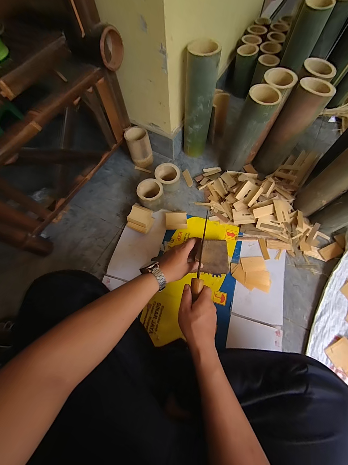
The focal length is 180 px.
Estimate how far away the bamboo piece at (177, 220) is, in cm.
62.3
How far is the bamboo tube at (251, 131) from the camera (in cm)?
58.7
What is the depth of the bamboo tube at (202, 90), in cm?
61.8
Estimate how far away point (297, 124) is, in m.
0.54
